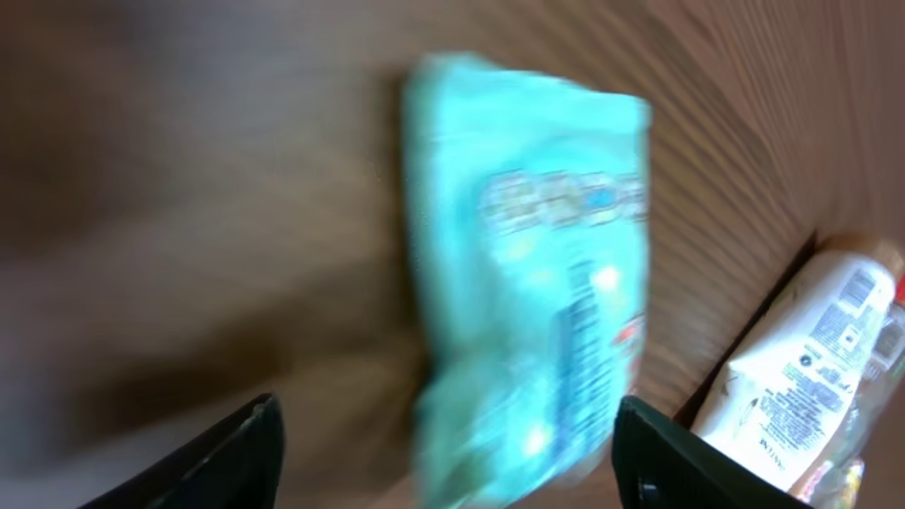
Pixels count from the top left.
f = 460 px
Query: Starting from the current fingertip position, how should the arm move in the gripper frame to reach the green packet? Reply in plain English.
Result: Roughly 22 mm right, 45 mm up and 59 mm forward.
